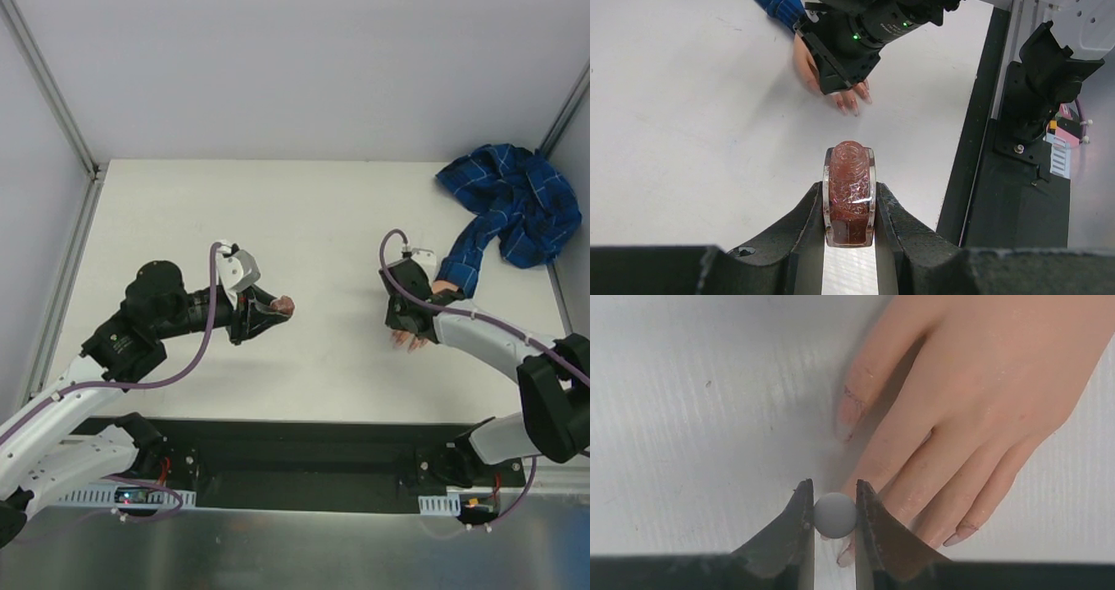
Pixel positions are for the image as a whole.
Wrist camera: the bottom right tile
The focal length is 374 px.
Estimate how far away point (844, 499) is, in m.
0.131
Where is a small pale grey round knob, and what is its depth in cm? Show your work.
Location: (835, 515)
Edges: (834, 493), (834, 538)
Apparent size = 538 - 493 = 45 px
Real size: about 1.6 cm
Distance from the camera = focal length * real size / apparent size = 374 * 1.6 / 45 = 13.3 cm
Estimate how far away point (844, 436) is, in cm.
17.4
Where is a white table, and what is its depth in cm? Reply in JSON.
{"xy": [649, 355], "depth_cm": 17.2}
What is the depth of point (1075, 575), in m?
0.034
